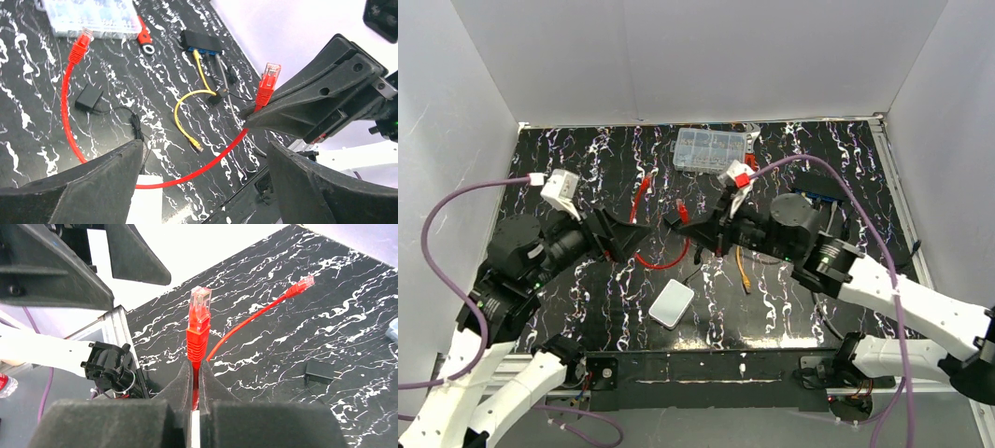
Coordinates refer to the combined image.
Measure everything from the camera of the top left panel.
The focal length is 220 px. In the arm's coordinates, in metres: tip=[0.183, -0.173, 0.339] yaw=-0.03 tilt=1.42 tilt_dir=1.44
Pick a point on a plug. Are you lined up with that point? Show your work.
Plug: pixel (197, 144)
Spot straight below the gripper: (110, 203)
Offset right in the image ≈ 0.175 m
Offset up in the image ≈ 0.149 m
Image right, in the arm's axes = (cos(yaw), sin(yaw)) = (cos(-0.03), sin(-0.03)) = (1.000, -0.030)
Image up, in the arm's axes = (-sin(yaw), cos(yaw)) = (0.030, 1.000)
Move = offset right * image right + offset up * image up = 0.175 * (1.000, -0.030) + 0.149 * (0.030, 1.000) = (0.179, 0.144) m
Goal = tip + move = (0.183, -0.173) + (0.179, 0.144) = (0.362, -0.029) m
Length of the move = sqrt(0.179^2 + 0.144^2) = 0.230 m
Lined up (within 0.02 m)? 0.230 >= 0.02, so no
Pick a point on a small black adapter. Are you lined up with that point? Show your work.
Small black adapter: pixel (88, 97)
Spot straight below the gripper: (110, 203)
Offset right in the image ≈ -0.085 m
Offset up in the image ≈ 0.192 m
Image right, in the arm's axes = (cos(yaw), sin(yaw)) = (cos(-0.03), sin(-0.03)) = (1.000, -0.030)
Image up, in the arm's axes = (-sin(yaw), cos(yaw)) = (0.030, 1.000)
Move = offset right * image right + offset up * image up = -0.085 * (1.000, -0.030) + 0.192 * (0.030, 1.000) = (-0.079, 0.195) m
Goal = tip + move = (0.183, -0.173) + (-0.079, 0.195) = (0.104, 0.022) m
Length of the move = sqrt((-0.079)^2 + 0.195^2) = 0.210 m
Lined up (within 0.02 m)? 0.210 >= 0.02, so no
